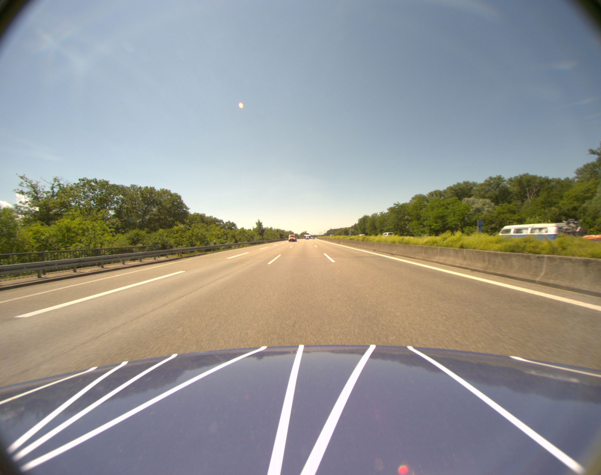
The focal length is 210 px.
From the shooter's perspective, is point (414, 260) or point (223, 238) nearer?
point (414, 260)

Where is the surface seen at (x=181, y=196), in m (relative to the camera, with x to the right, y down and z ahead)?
(-37.33, -13.38, 65.66)

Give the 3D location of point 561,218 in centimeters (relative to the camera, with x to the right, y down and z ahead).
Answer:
(4089, -342, 3318)

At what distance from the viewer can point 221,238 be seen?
3526 centimetres

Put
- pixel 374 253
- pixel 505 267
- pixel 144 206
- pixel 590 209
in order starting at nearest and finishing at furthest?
1. pixel 505 267
2. pixel 374 253
3. pixel 590 209
4. pixel 144 206

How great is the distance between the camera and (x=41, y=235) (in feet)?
53.1

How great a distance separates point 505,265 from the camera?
7.32 meters

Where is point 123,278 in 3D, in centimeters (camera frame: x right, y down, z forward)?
(-797, 173, 944)

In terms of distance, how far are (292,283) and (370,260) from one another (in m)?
7.39

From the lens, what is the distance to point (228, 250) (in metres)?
27.9

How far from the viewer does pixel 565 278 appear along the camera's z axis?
221 inches

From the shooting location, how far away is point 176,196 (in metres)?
64.4

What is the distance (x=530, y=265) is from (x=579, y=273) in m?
1.19

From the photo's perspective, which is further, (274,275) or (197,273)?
(197,273)

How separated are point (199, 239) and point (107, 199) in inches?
1327

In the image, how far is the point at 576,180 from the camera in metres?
63.2

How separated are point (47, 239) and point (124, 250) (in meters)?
5.13

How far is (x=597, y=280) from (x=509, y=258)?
2213 millimetres

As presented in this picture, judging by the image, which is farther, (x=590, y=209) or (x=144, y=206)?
(x=144, y=206)

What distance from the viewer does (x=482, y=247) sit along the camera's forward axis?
355 inches

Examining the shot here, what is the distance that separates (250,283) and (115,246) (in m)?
15.3

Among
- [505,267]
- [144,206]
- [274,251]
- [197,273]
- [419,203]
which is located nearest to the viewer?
[505,267]

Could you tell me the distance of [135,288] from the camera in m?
7.40
